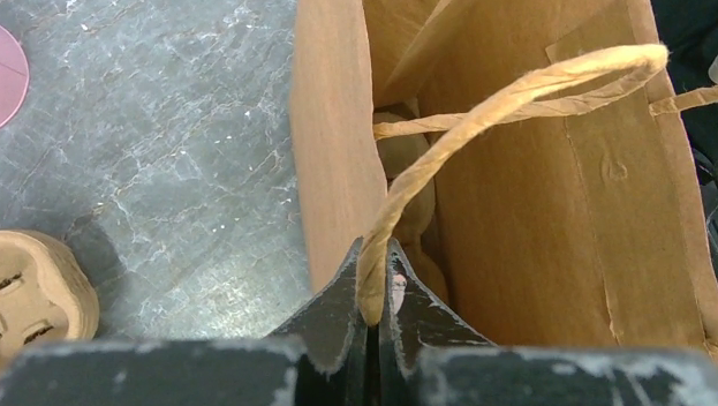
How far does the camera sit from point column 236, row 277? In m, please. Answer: Maybe 0.436 meters.
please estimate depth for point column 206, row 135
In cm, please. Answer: Close to 43.7 centimeters.
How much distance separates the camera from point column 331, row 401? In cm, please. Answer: Somewhere near 4.6 centimeters.
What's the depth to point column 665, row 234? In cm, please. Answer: Around 16.8 centimeters.
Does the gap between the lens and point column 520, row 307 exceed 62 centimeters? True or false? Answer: false
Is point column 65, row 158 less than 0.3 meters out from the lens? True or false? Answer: false
